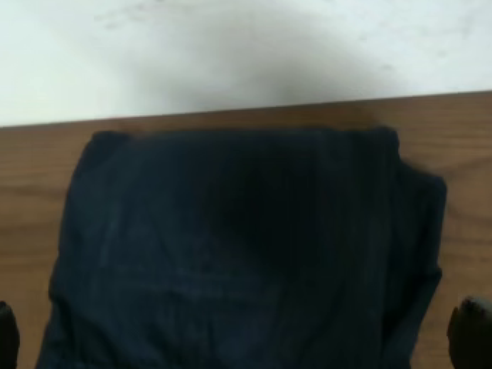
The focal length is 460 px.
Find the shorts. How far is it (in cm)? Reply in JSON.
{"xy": [245, 275], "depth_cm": 33.6}
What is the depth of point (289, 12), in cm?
35.6
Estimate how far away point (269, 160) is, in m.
0.371
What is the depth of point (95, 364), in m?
0.314
